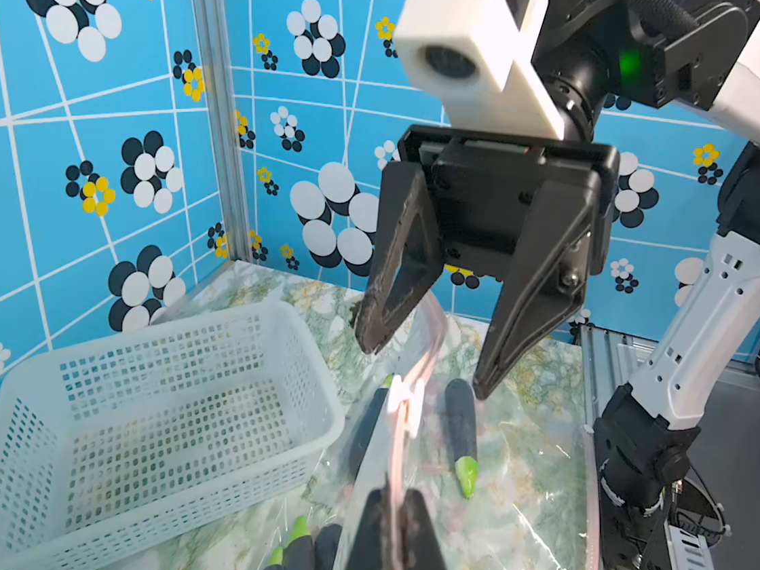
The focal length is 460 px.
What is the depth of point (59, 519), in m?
0.507
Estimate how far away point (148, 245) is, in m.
0.802
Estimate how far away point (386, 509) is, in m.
0.085
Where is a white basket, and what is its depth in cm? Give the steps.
Pixel: (155, 428)
Edges: (92, 342), (171, 537)
Apparent size = sqrt((171 - 92)^2 + (537 - 342)^2) = 210 px
True size ≈ 25.6 cm
Distance from the camera = focal length * true size / apparent size = 460 * 25.6 / 210 = 56.1 cm
